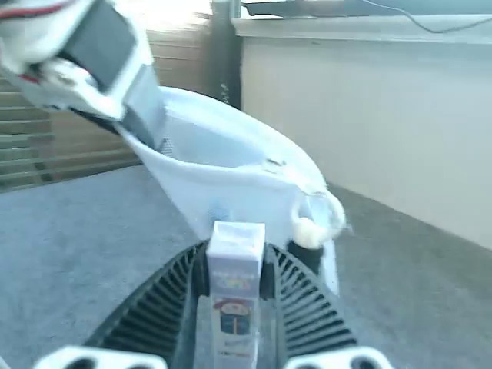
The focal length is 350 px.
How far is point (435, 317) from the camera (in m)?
0.341
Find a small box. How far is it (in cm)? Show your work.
Location: (234, 251)
Opposite edges: (211, 294), (259, 297)
Span in the image = sqrt((259 - 211)**2 + (297 - 294)**2) = 48 px
Physical span ~ 1.7 cm
Distance = focal length * physical span / span in the image = 350 * 1.7 / 48 = 12.4 cm
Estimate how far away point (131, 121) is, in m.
0.180
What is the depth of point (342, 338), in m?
0.083
